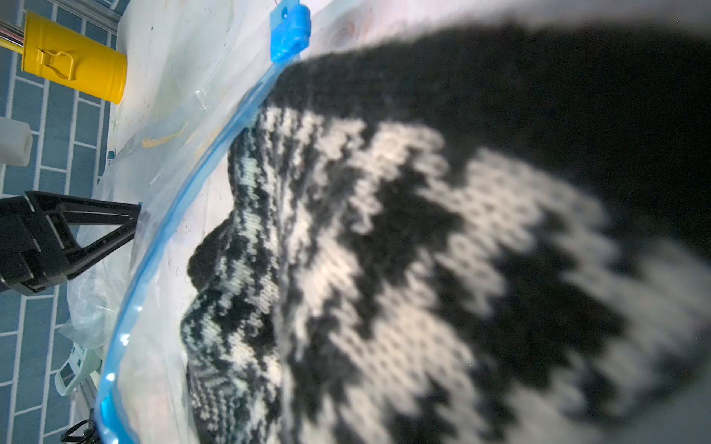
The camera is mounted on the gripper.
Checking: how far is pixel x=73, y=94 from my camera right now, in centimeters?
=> about 52.8 centimeters
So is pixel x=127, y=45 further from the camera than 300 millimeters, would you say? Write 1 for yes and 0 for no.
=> 1
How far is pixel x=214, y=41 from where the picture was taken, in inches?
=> about 9.9 inches
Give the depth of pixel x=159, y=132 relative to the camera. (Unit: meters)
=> about 0.327 meters
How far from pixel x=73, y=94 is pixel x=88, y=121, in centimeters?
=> about 5.1 centimeters
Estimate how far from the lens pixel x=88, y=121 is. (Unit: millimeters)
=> about 545 millimeters
